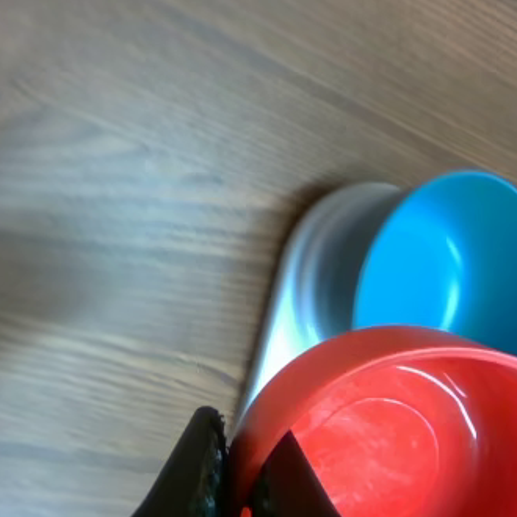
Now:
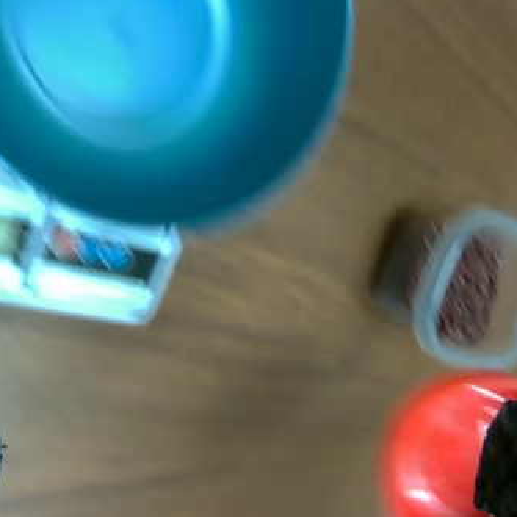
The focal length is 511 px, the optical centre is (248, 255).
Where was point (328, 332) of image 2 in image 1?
hidden
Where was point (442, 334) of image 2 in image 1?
out of view
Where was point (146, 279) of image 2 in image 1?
hidden
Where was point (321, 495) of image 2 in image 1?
out of view
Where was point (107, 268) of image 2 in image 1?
hidden
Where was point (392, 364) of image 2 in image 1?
out of view
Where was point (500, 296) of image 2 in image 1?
out of view
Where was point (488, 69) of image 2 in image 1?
out of view
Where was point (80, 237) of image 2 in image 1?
hidden
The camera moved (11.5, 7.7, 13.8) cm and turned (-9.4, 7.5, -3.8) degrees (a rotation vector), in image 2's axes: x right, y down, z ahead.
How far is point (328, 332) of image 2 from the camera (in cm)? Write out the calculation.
In image 1: hidden, so can't triangulate
Depth ≈ 41.4 cm
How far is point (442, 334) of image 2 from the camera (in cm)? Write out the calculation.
In image 1: out of view, so can't triangulate
Depth ≈ 41.0 cm
